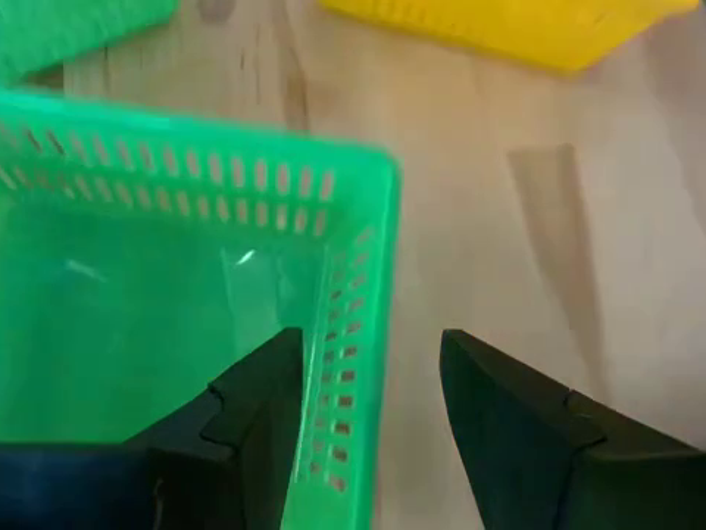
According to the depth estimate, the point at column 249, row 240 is 182 millimetres from the camera.
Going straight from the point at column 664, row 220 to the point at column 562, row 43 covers 88 millimetres.
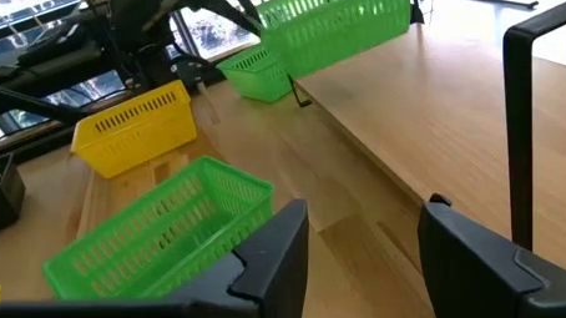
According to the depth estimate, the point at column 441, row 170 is 278 millimetres from the camera.
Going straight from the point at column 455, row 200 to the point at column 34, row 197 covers 538 millimetres.
